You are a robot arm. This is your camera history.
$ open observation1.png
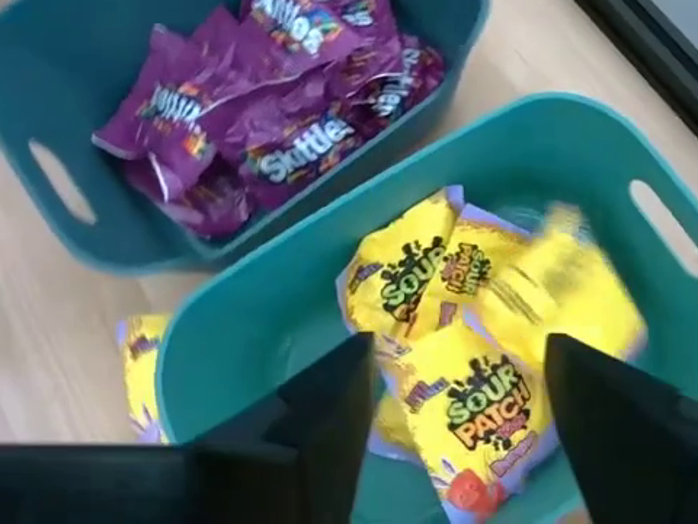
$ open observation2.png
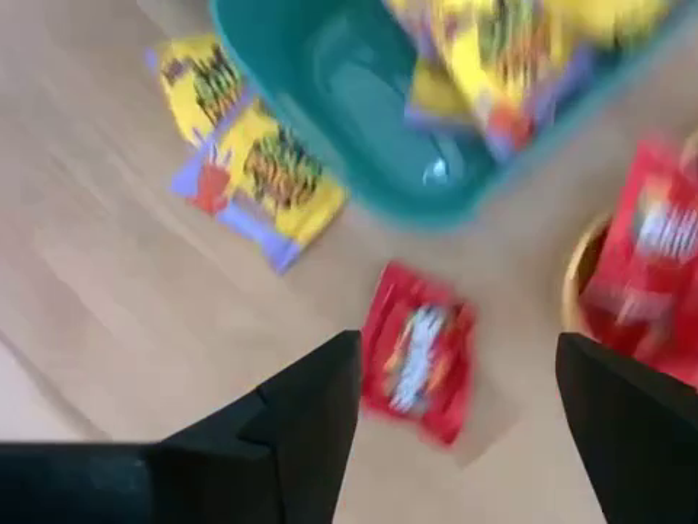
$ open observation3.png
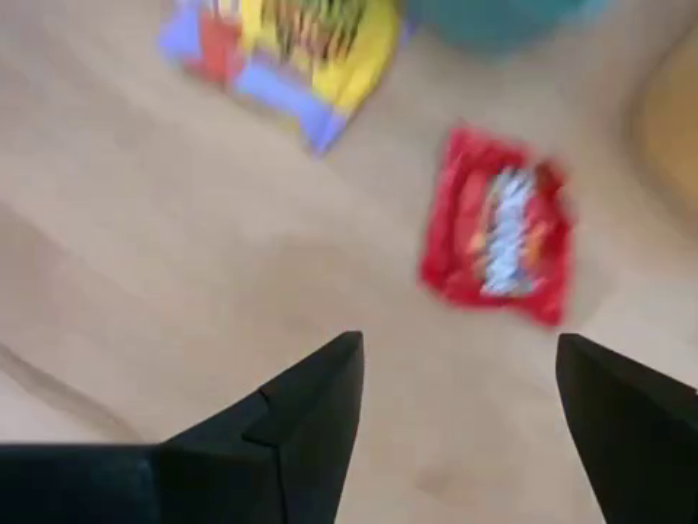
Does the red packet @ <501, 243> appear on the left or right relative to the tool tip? Right.
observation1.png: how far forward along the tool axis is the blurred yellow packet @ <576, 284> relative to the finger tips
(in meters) 0.088 meters.
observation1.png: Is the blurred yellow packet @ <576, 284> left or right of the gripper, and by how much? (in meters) Right: 0.057 meters.
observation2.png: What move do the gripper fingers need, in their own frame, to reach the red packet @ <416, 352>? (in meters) Left: 0.011 meters, down: 0.074 meters, forward: 0.119 meters.
